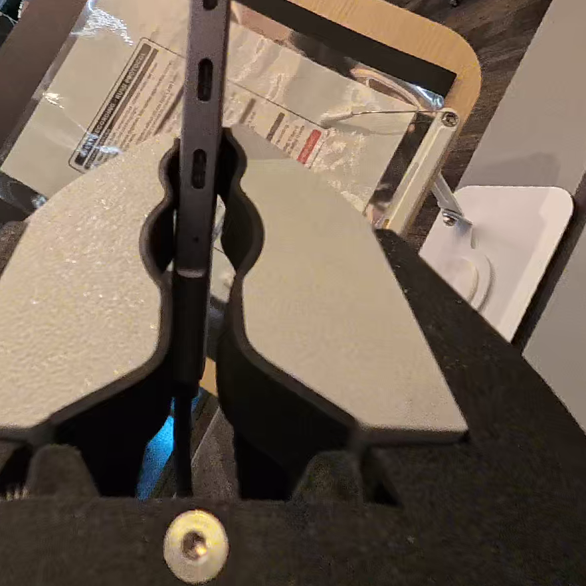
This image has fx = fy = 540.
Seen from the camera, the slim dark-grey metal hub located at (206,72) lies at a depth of 10.0 centimetres.
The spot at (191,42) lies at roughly 9.6 centimetres from the camera.
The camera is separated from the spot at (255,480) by 56.2 centimetres.
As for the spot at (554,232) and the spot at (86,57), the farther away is the spot at (554,232).
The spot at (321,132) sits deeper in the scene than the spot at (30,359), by 35.1 centimetres.
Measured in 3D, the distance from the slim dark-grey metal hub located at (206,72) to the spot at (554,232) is 43.7 centimetres.
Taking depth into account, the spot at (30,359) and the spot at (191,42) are 6.6 centimetres apart.
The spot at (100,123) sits 40.9 centimetres from the camera.
